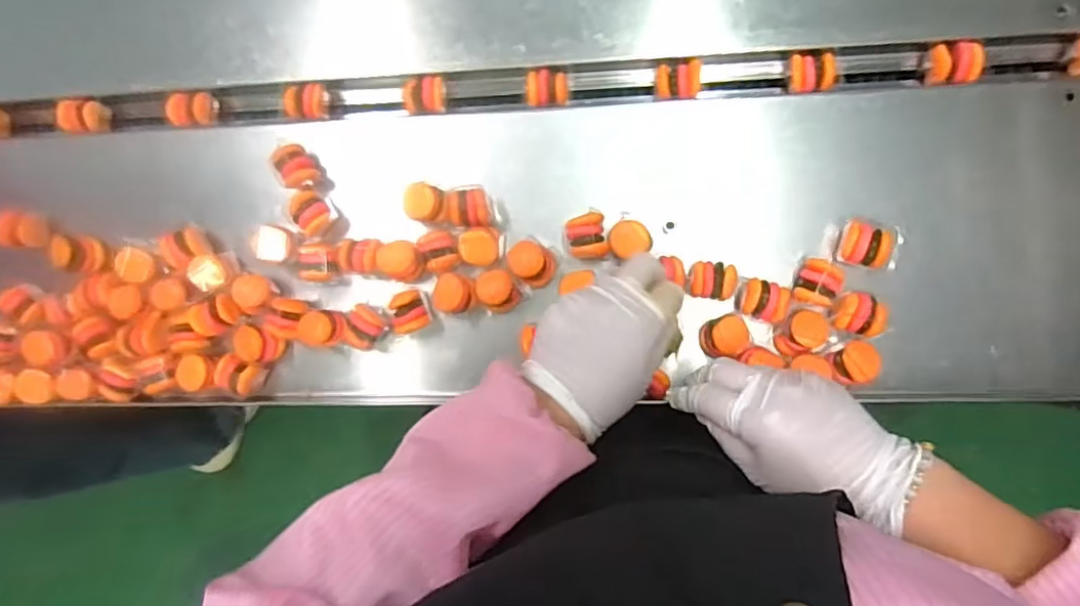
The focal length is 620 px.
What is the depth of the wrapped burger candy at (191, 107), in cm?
51.9
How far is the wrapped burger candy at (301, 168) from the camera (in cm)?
49.5
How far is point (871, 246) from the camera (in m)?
0.44
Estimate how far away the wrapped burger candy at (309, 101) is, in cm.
52.2
